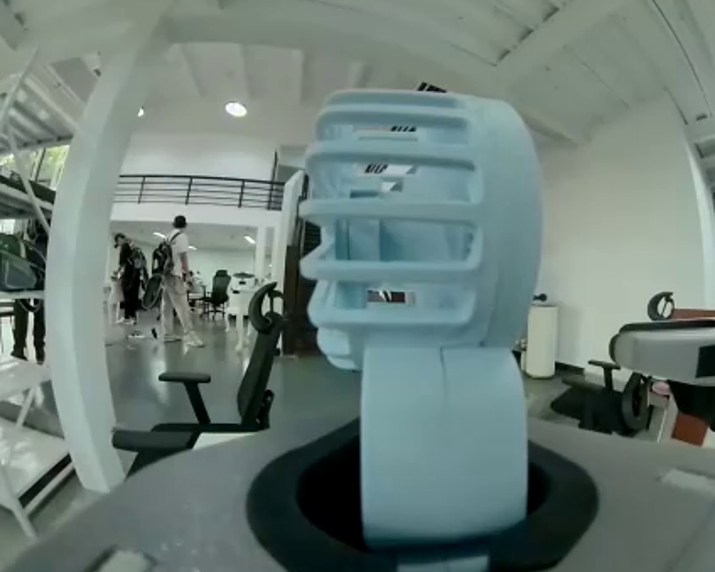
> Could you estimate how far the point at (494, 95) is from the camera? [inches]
Seen from the camera, the point at (494, 95) lies at a depth of 58.0 in.
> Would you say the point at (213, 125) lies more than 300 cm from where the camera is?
Yep.
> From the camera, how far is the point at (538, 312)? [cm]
The camera sees the point at (538, 312) at a depth of 202.0 cm.
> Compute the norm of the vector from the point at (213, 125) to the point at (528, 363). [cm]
The 3D distance between the point at (213, 125) and the point at (528, 363) comes to 798.0 cm.
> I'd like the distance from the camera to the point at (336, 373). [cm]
The depth of the point at (336, 373) is 251.7 cm.
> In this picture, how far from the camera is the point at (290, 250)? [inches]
In camera coordinates, the point at (290, 250) has a depth of 122.2 in.
